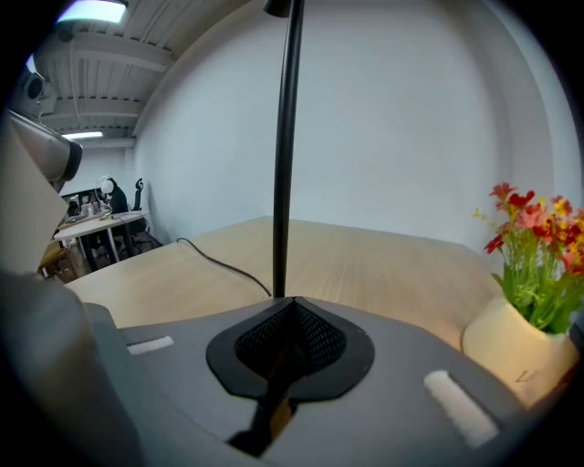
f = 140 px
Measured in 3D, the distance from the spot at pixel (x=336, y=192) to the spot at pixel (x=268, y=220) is 31.2 cm.
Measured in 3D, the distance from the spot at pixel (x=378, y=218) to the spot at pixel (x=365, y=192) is 11.3 cm.
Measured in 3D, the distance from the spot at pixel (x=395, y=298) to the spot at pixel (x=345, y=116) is 62.8 cm.
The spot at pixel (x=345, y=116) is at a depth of 43.7 cm.
